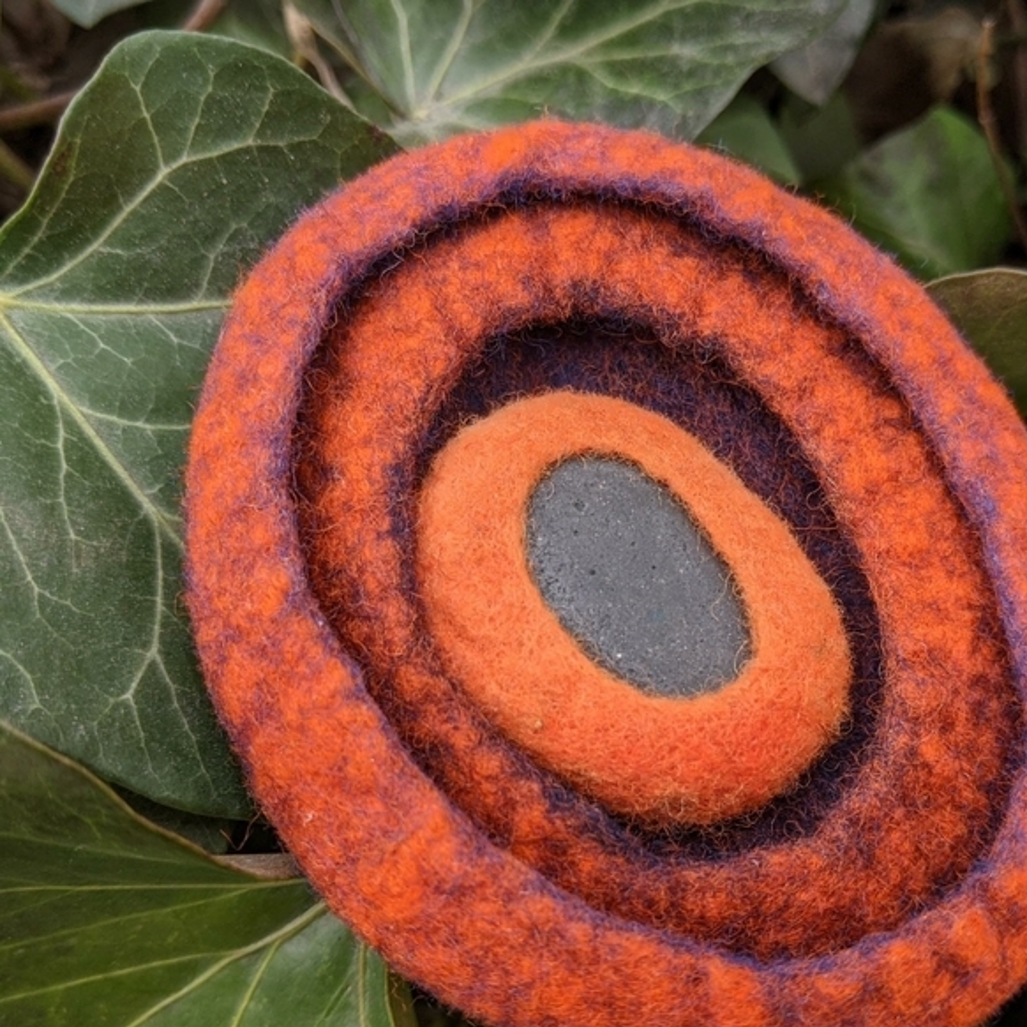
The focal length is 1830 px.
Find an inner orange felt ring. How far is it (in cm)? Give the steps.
Pixel: (569, 682)
Edges: (438, 456), (798, 773)
Span in the image = sqrt((798 - 438)^2 + (773 - 456)^2) = 480 px
Real span: about 4.5 cm
Distance from the camera = focal length * real span / span in the image = 1830 * 4.5 / 480 = 17.2 cm
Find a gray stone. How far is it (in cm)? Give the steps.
Pixel: (634, 577)
Edges: (549, 473), (722, 685)
Span in the image = sqrt((722 - 549)^2 + (685 - 473)^2) = 274 px
Real span: about 2.6 cm
Distance from the camera = focal length * real span / span in the image = 1830 * 2.6 / 274 = 17.4 cm
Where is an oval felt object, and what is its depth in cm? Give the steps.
Pixel: (816, 447)
Edges: (322, 207), (971, 1026)
Span in the image = sqrt((971 - 322)^2 + (1026 - 207)^2) = 1045 px
Real span: about 9.9 cm
Distance from the camera = focal length * real span / span in the image = 1830 * 9.9 / 1045 = 17.3 cm
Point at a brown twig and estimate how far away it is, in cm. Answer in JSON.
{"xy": [996, 138], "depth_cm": 28.2}
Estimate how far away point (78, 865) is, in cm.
18.3
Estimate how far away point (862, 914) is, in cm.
17.0
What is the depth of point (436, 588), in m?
0.170
